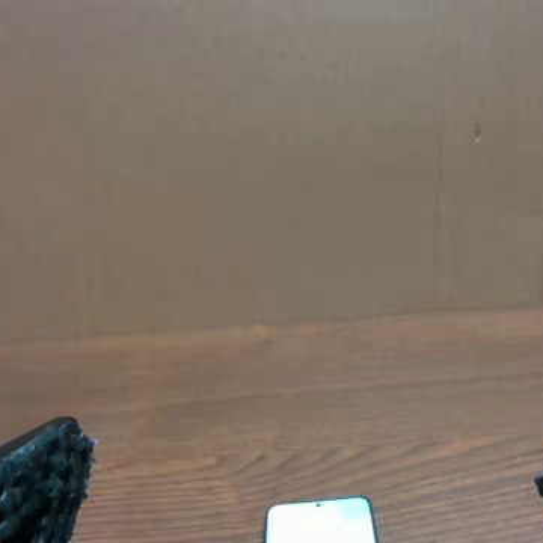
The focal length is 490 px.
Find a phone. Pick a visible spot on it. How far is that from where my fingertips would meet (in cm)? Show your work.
Where the fingertips would meet: pixel (320, 445), depth: about 9.5 cm
Phone: pixel (326, 521), depth: about 33.8 cm
Ahead = object depth - fingertip depth = 33.8 - 9.5 = 24.3 cm
Right of the fingertips: about 0.1 cm
Down from the fingertips: about 13.8 cm
Total distance = sqrt(ahead^2 + right^2 + down^2) = sqrt(24.3^2 + 0.1^2 + 13.8^2) = 27.9 cm
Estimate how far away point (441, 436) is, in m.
0.42
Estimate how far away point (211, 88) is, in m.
0.56
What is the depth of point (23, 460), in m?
0.08
